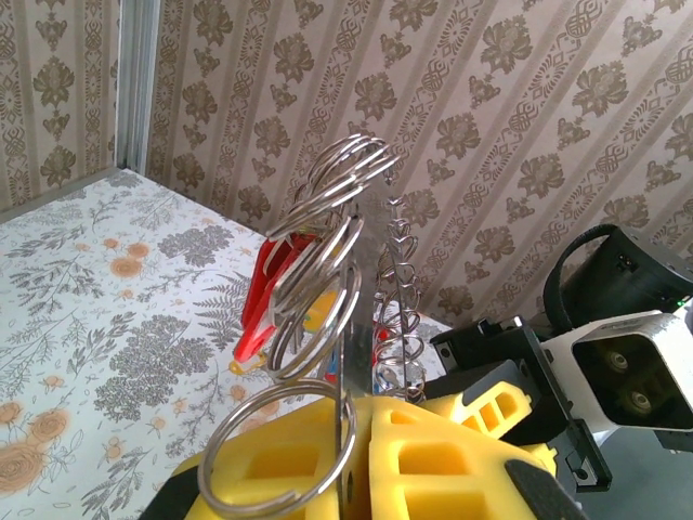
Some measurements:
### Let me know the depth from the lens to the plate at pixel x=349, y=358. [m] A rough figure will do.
0.08

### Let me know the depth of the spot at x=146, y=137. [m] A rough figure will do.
0.80

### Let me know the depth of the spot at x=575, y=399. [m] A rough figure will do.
0.21

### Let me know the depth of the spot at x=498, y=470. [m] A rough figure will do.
0.06

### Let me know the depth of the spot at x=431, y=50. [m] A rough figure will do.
0.60

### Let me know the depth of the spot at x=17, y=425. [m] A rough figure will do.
0.40

